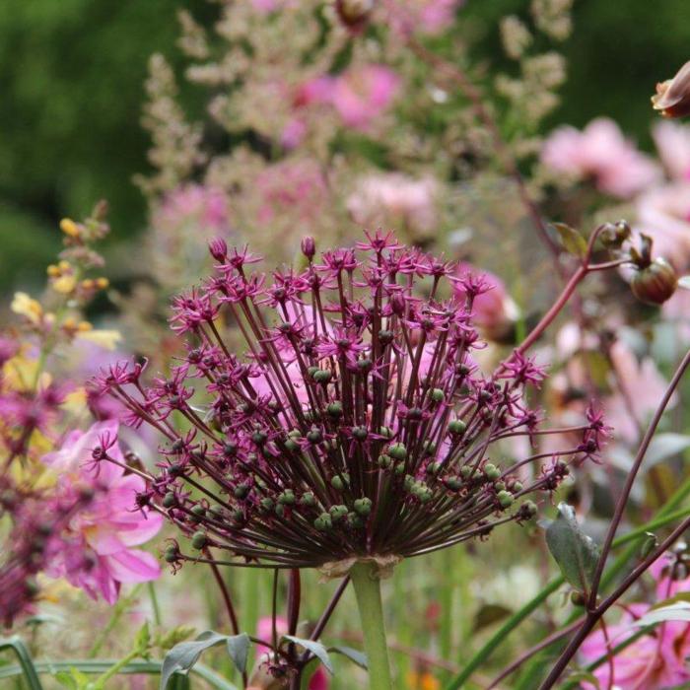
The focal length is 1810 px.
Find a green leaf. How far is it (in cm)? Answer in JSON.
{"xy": [572, 548], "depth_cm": 54.6}
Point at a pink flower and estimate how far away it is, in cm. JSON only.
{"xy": [102, 518], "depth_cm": 59.6}
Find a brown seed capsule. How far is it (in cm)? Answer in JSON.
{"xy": [655, 282], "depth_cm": 60.4}
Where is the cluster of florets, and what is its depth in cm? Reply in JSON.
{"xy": [337, 411], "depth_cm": 52.7}
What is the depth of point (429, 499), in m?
0.526
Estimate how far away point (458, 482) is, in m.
0.526
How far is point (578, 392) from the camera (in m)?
1.003
